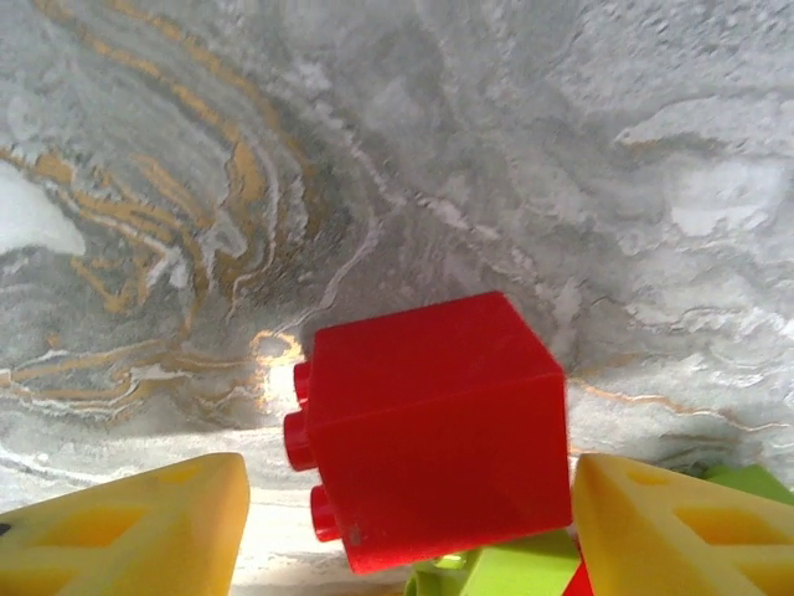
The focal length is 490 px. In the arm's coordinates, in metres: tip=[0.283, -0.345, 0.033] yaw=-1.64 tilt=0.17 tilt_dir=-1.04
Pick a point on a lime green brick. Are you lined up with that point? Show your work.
Lime green brick: pixel (515, 574)
Going straight down, the gripper lands at: (409, 482)
Offset right in the picture ~ 0.016 m
Offset up in the picture ~ -0.008 m
Picture right, in the arm's axes = (cos(yaw), sin(yaw)) = (cos(-1.64), sin(-1.64)) = (-0.069, -0.998)
Picture up, in the arm's axes = (-sin(yaw), cos(yaw)) = (0.998, -0.069)
Move = offset right * picture right + offset up * picture up = 0.016 * (-0.069, -0.998) + (-0.008) * (0.998, -0.069) = (-0.009, -0.015) m
Goal = tip + move = (0.283, -0.345) + (-0.009, -0.015) = (0.274, -0.360) m
Distance to move = sqrt((-0.009)**2 + (-0.015)**2) = 0.017 m
Lined up (within 0.02 m)? 0.017 < 0.02, so yes
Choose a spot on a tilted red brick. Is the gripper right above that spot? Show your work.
Tilted red brick: pixel (428, 427)
Going straight down, the gripper lands at: (409, 482)
Offset right in the picture ~ -0.001 m
Offset up in the picture ~ 0.025 m
Picture right, in the arm's axes = (cos(yaw), sin(yaw)) = (cos(-1.64), sin(-1.64)) = (-0.069, -0.998)
Picture up, in the arm's axes = (-sin(yaw), cos(yaw)) = (0.998, -0.069)
Move = offset right * picture right + offset up * picture up = -0.001 * (-0.069, -0.998) + 0.025 * (0.998, -0.069) = (0.025, -0.001) m
Goal = tip + move = (0.283, -0.345) + (0.025, -0.001) = (0.308, -0.346) m
Distance to move = sqrt(0.025**2 + (-0.001)**2) = 0.025 m
Lined up (within 0.02 m)? 0.025 >= 0.02, so no
